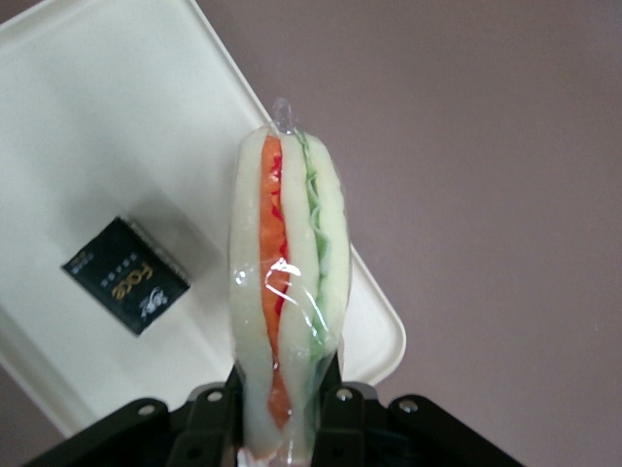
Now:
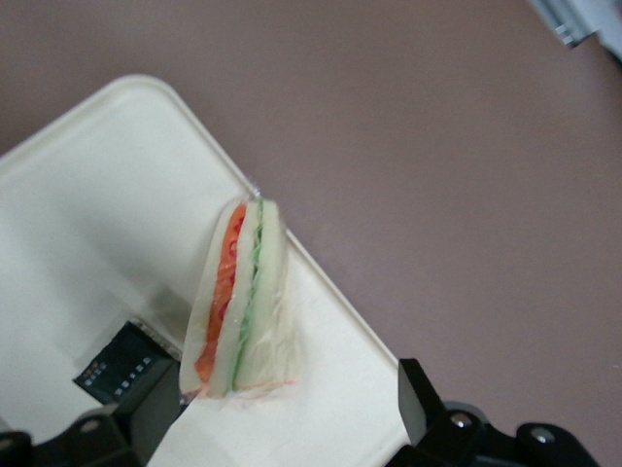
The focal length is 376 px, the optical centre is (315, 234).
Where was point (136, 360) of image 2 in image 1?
[123, 255]
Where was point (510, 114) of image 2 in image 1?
[541, 54]
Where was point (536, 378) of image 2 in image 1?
[517, 329]
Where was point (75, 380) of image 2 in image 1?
[63, 267]
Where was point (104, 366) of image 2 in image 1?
[91, 256]
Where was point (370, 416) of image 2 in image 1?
[348, 342]
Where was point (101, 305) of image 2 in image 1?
[92, 199]
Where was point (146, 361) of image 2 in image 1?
[133, 258]
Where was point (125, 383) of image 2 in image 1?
[111, 276]
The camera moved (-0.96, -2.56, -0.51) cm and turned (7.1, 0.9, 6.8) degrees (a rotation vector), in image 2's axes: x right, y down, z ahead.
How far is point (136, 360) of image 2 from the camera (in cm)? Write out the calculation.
Same point in image 1: (123, 255)
Lens distortion: small
With the camera's turn undone = (123, 255) rotated by (-7.1, -0.9, -6.8) degrees = (119, 326)
Disparity in y = 326 - 360 = -34 px
Pixels from centre = 326 - 234 = 92 px
Depth = (focal length · move down - pixels from centre · move ahead) / disparity = (376 · (-2.56) - 92 · (-0.51)) / (-34) = (-962.56 - (-46.92)) / (-34) = -915.64 / (-34) = 26.9 cm
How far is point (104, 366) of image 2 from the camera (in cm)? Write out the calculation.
Same point in image 1: (91, 256)
Lens distortion: small
With the camera's turn undone = (91, 256) rotated by (-7.1, -0.9, -6.8) degrees = (86, 331)
Disparity in y = 331 - 366 = -35 px
Pixels from centre = 331 - 234 = 97 px
Depth = (focal length · move down - pixels from centre · move ahead) / disparity = (376 · (-2.56) - 97 · (-0.51)) / (-35) = (-962.56 - (-49.47)) / (-35) = -913.09 / (-35) = 26.1 cm
